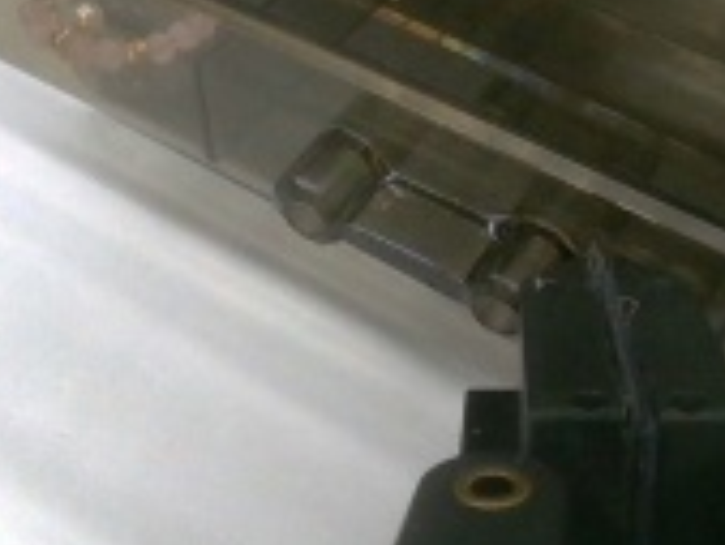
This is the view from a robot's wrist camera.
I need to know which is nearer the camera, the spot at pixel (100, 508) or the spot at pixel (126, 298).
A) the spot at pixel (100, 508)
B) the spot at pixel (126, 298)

A)

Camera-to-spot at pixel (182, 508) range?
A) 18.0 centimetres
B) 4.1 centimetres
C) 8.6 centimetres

A)

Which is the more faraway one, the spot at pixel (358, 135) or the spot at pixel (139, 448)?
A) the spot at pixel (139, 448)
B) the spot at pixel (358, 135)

A)

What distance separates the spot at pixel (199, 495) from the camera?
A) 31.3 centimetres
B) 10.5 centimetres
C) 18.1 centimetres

C)

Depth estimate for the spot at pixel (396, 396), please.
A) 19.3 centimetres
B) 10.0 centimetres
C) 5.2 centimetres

A)

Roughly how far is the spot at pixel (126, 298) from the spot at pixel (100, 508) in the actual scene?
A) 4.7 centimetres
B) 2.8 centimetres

A)

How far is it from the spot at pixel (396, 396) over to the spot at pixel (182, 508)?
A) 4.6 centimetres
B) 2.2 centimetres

A)

